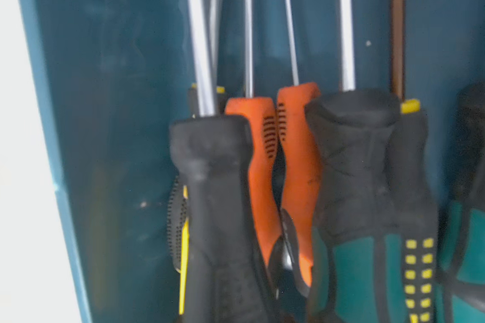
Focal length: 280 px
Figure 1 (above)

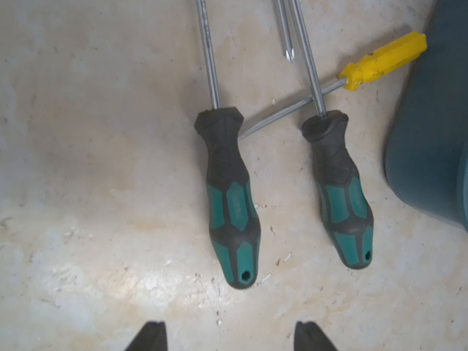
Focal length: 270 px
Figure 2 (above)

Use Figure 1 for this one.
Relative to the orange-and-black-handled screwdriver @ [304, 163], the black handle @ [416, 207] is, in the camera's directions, 3.6 centimeters to the right, 1.3 centimeters down and 0.8 centimeters back.
